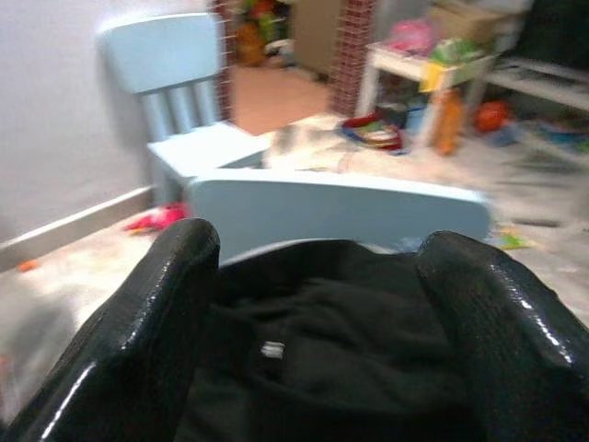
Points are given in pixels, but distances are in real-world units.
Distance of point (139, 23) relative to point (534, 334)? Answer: Approximately 124.2 centimetres
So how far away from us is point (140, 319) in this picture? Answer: Approximately 6.1 centimetres
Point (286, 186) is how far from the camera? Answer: Approximately 41.6 centimetres
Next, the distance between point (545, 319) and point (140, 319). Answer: Approximately 6.7 centimetres
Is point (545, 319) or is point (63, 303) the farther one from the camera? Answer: Point (63, 303)
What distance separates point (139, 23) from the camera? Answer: Approximately 105.2 centimetres
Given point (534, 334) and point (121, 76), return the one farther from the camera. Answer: Point (121, 76)
